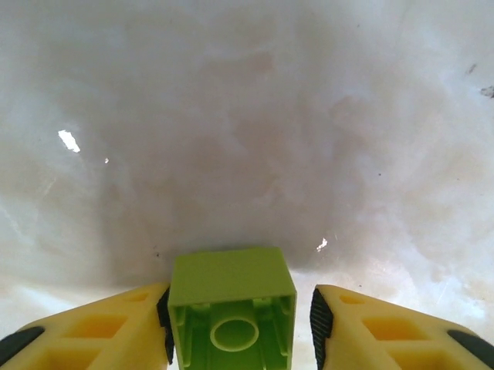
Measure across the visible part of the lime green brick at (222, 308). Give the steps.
Physical size ≈ 3.2 cm
Edge pixels: (169, 308), (294, 308)
Size in pixels = 294 - 169 = 125 px
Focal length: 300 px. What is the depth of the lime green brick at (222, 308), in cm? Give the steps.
Depth = focal length × physical size / size in pixels = 300 × 3.2 / 125 = 7.7 cm
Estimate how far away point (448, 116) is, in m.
0.08
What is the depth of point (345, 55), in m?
0.07
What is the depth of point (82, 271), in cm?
9.3
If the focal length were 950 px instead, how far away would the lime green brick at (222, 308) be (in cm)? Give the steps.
Depth = focal length × physical size / size in pixels = 950 × 3.2 / 125 = 24.3 cm
